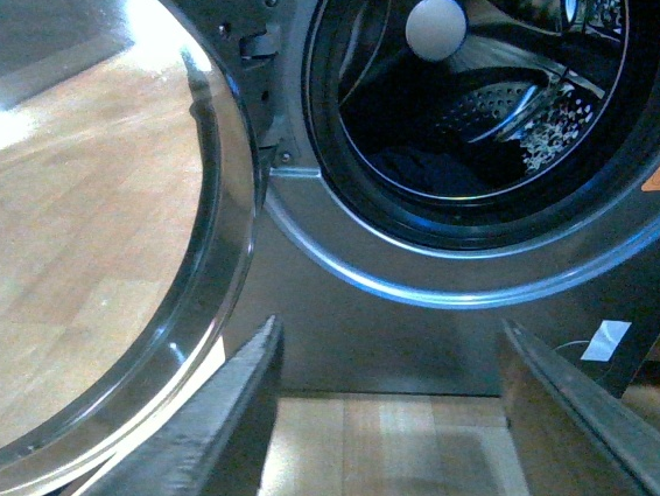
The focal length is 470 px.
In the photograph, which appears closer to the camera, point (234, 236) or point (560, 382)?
point (560, 382)

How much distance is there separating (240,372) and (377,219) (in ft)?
1.545

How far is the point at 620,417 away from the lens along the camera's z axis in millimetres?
69

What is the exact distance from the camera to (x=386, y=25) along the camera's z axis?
2.553ft

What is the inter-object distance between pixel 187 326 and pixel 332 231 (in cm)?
22.7

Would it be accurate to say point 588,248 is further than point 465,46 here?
No

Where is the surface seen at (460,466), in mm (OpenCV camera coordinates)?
(177, 297, 628)

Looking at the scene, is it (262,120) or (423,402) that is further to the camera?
(423,402)

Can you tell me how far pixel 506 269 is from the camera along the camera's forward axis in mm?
559

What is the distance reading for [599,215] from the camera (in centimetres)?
51.0

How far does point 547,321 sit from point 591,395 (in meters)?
0.583

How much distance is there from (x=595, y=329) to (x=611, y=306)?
42 millimetres

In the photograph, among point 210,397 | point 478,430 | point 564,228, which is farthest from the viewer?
point 478,430

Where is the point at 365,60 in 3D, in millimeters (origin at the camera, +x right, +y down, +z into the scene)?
(62, -326, 804)

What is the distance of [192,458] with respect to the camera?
6.1 cm

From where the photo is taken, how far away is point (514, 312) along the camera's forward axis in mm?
593

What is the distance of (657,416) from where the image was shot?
0.691m

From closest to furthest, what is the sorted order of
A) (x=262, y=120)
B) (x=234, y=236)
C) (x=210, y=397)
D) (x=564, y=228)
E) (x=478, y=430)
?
1. (x=210, y=397)
2. (x=234, y=236)
3. (x=262, y=120)
4. (x=564, y=228)
5. (x=478, y=430)

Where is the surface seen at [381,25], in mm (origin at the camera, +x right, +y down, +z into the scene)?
(88, -375, 777)

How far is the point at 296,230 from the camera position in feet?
1.757

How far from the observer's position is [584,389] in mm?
75

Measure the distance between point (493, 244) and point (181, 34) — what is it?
428mm

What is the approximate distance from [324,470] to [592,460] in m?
0.614
